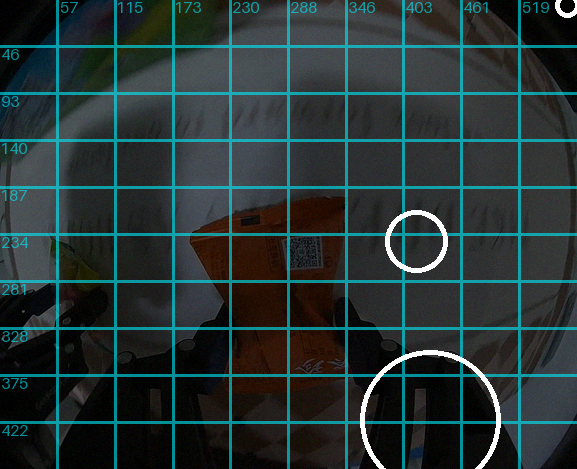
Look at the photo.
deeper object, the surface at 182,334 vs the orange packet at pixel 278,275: The surface at 182,334
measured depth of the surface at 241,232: 3.7 inches
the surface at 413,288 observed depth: 4.5 inches
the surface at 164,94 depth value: 3.8 inches
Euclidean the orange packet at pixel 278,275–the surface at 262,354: 1.5 inches
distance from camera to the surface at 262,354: 3.7 inches
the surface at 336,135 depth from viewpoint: 3.9 inches
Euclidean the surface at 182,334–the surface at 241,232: 3.5 inches
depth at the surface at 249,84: 3.7 inches
